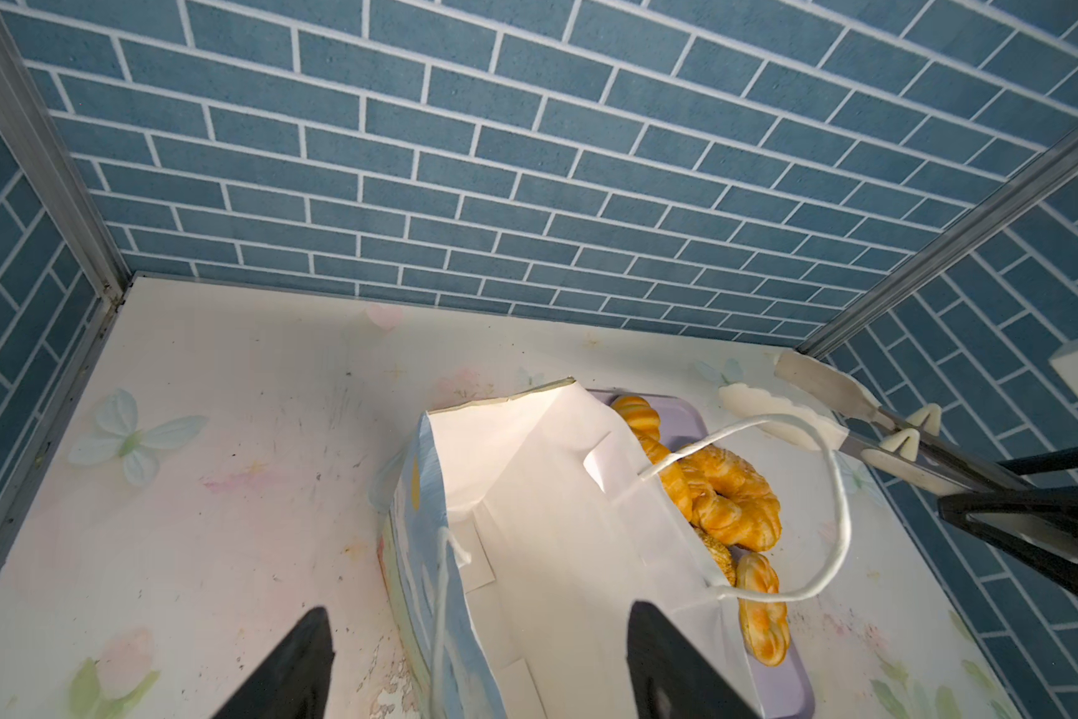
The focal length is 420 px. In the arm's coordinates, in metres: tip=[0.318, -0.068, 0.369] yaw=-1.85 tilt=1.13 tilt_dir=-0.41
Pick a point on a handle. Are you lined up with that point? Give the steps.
Handle: pixel (645, 476)
Where the gripper would land if lowered straight down: (364, 696)
Error right in the picture ≈ 0.136 m
Error up in the picture ≈ 0.093 m
Picture right, in the arm's axes = (cos(yaw), sin(yaw)) = (cos(-1.85), sin(-1.85)) = (-0.276, -0.961)
Picture up, in the arm's axes = (-sin(yaw), cos(yaw)) = (0.961, -0.276)
Move = error right × picture right + error up × picture up = 0.136 × (-0.276, -0.961) + 0.093 × (0.961, -0.276) = (0.052, -0.156) m
New position = tip + move = (0.318, -0.068) + (0.052, -0.156) = (0.370, -0.224) m
Distance to move = √(0.052² + (-0.156)²) = 0.164 m
Lined up (within 0.02 m)? 0.164 ≥ 0.02, so no
